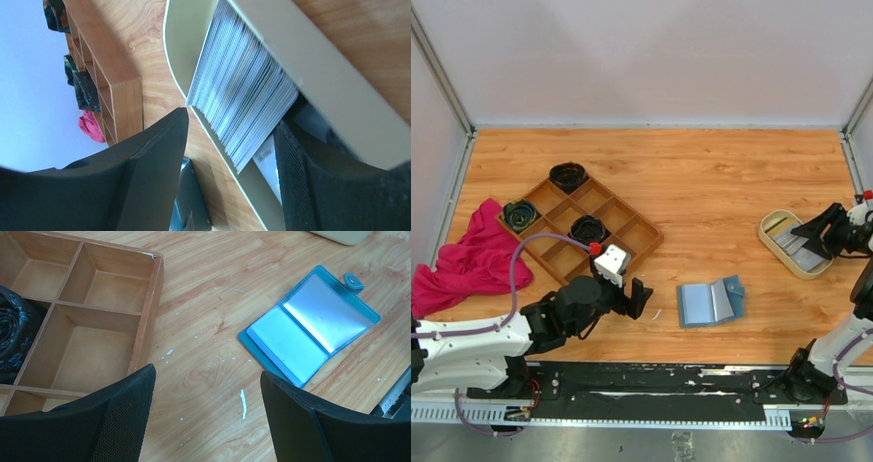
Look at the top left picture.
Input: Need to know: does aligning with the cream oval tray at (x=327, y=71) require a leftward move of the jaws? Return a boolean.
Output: False
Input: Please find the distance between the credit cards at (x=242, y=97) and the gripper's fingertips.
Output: 0.011 m
